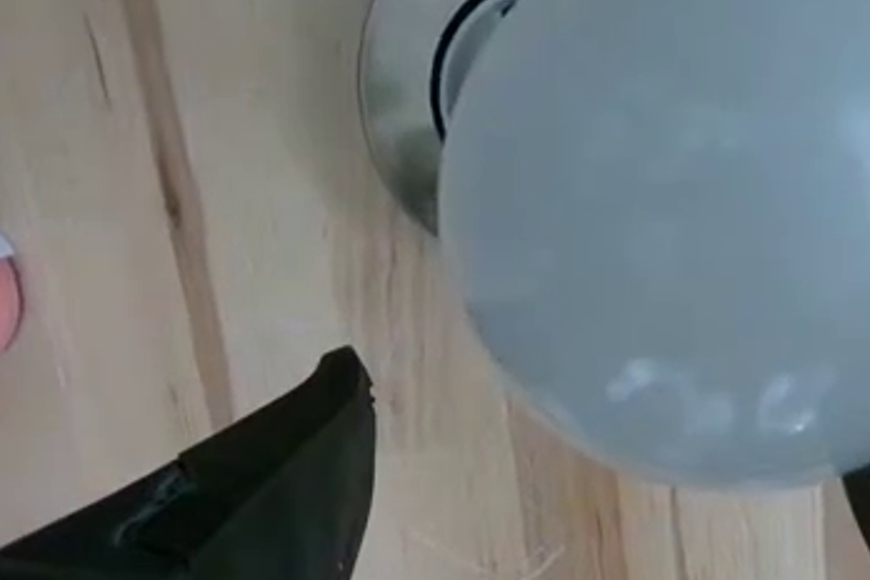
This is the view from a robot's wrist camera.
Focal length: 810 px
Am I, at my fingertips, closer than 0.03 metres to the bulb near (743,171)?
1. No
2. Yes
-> 1.
